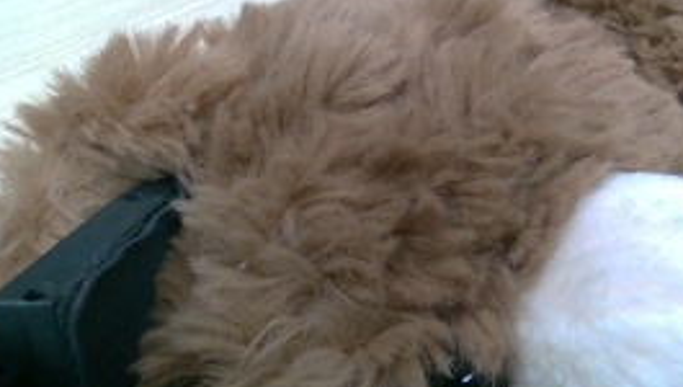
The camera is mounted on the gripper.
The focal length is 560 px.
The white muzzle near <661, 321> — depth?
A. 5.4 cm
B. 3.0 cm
A. 5.4 cm
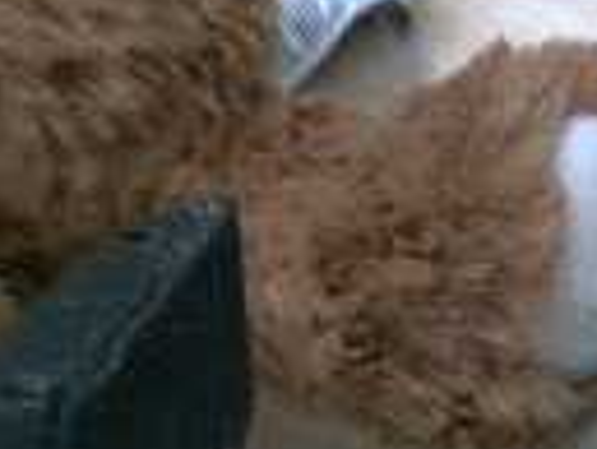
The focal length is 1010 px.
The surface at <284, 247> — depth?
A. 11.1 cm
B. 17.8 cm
B. 17.8 cm
